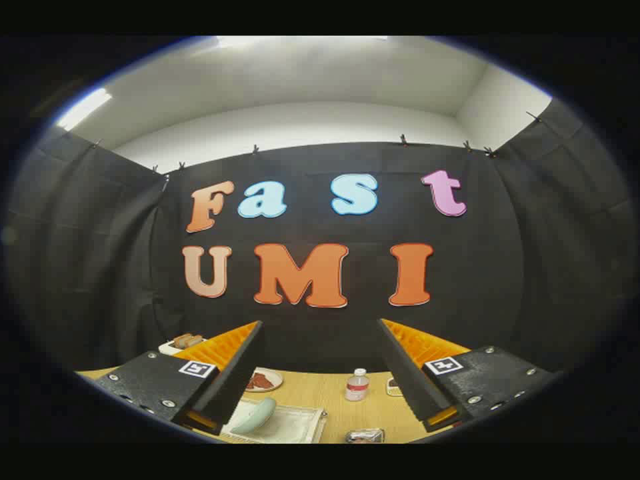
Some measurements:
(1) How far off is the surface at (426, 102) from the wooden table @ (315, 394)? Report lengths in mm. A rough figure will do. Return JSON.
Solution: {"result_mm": 2185}
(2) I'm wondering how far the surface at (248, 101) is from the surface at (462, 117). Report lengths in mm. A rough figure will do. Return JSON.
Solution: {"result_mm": 1757}
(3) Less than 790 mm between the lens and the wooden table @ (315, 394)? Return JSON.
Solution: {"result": true}
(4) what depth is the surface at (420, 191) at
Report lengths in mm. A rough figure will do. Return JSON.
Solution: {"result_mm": 764}
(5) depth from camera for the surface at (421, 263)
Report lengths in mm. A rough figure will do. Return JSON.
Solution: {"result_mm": 713}
